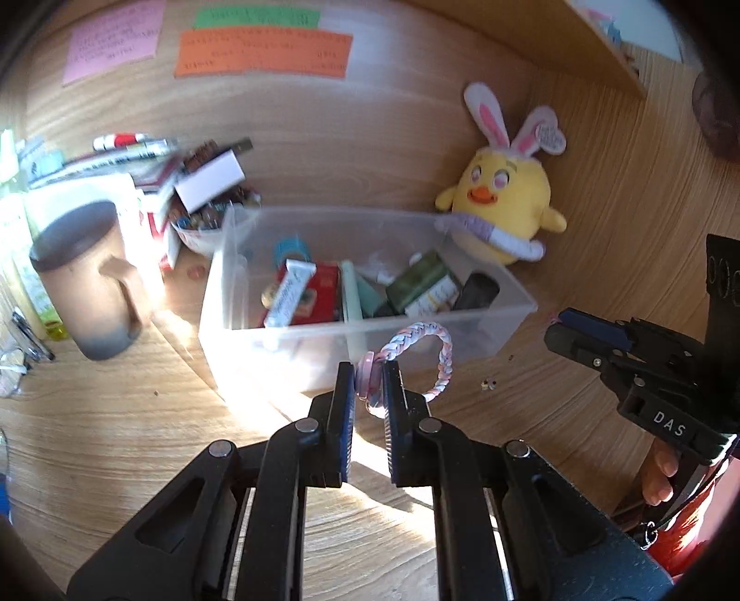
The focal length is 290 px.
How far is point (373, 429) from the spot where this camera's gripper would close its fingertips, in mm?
85

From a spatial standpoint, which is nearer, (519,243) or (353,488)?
(353,488)

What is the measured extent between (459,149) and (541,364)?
0.341 metres

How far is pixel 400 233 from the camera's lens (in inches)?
12.50

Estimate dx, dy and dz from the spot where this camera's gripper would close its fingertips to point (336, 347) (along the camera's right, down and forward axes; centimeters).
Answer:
(-2.0, -0.6, 4.0)

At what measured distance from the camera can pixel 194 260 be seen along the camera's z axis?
283mm

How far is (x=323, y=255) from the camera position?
0.308 m

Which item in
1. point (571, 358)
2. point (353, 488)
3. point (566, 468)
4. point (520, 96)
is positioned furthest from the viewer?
point (520, 96)

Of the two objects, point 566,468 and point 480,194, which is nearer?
point 566,468

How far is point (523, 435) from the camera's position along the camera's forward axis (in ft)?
0.661

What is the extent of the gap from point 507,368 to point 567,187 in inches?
11.73

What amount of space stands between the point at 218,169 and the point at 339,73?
189 millimetres

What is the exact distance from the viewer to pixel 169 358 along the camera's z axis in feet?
0.628

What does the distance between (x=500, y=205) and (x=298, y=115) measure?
28.2 centimetres

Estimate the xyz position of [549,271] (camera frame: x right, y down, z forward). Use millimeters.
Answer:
(289, -46, 392)

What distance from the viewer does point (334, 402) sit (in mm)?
90

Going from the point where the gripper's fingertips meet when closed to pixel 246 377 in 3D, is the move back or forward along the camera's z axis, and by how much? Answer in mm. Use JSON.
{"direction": "forward", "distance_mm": 36}

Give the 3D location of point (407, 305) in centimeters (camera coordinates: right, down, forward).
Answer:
(2.8, 0.5, 21.3)

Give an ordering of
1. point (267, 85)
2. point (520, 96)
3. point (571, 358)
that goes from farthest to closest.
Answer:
point (520, 96) > point (267, 85) > point (571, 358)

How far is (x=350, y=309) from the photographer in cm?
24.1

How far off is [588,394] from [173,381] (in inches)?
16.47

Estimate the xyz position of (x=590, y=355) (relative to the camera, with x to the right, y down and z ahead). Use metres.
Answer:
(0.123, 0.031, 0.120)

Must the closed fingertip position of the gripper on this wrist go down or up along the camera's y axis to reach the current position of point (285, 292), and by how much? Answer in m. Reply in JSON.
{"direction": "up", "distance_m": 0.039}

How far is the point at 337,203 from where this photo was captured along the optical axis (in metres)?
0.395

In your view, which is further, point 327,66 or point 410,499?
point 327,66

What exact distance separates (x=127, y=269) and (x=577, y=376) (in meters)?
0.446

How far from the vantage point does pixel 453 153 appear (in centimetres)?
40.0
